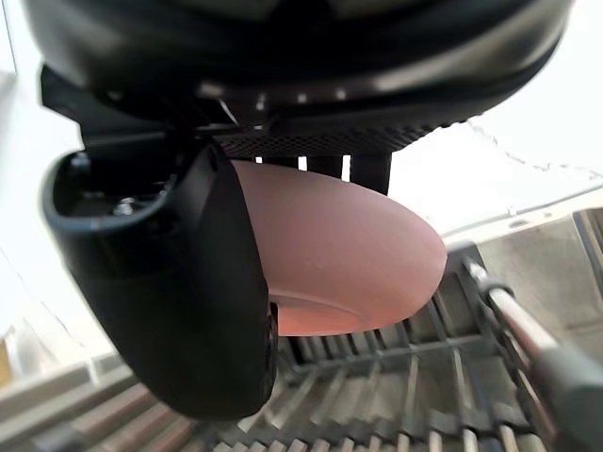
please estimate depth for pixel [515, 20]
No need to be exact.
It's roughly 4 cm from the lens.
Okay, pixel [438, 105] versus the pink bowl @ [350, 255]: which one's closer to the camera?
Pixel [438, 105].
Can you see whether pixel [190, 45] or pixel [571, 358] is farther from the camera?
Pixel [571, 358] is further.
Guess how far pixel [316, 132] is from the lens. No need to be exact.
About 6 cm.
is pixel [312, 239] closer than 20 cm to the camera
Yes.
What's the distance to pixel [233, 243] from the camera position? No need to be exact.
Roughly 6 cm from the viewpoint.
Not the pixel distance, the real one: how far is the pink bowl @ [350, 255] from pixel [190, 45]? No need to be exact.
My estimate is 6 cm.
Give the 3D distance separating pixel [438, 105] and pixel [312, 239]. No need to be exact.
I'd say 4 cm.
